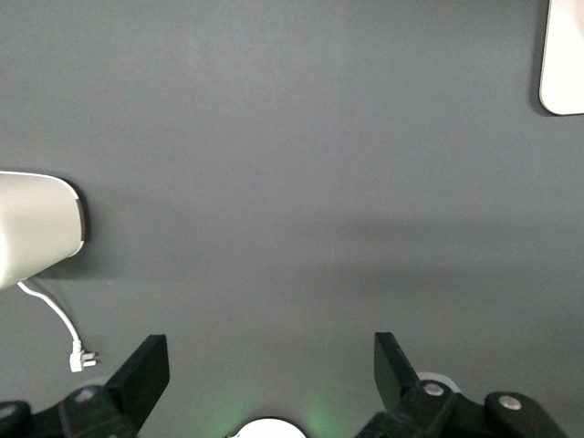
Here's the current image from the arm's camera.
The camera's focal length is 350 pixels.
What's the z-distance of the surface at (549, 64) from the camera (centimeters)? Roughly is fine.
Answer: The depth is 47 centimeters.
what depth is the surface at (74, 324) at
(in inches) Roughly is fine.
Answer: Looks like 25 inches.
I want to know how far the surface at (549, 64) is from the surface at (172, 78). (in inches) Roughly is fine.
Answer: They're about 21 inches apart.
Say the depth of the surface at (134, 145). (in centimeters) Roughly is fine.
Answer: About 54 centimeters.
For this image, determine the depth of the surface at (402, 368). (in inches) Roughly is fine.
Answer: The depth is 5 inches.
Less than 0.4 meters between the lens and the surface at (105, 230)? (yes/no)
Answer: no
